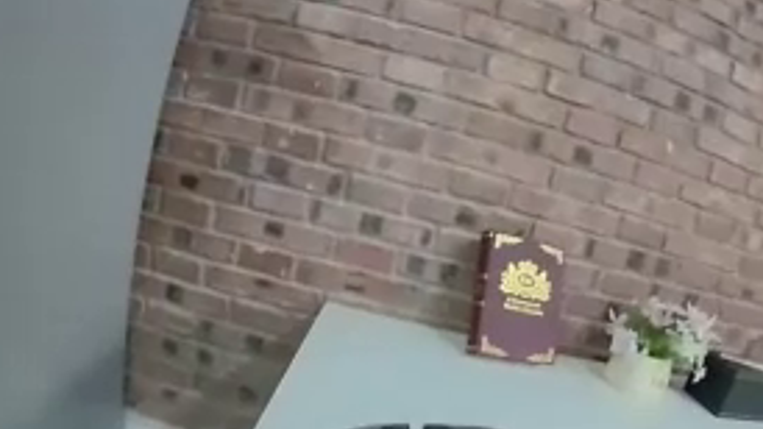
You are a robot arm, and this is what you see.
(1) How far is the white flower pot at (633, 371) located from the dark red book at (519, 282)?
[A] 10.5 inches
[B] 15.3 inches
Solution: A
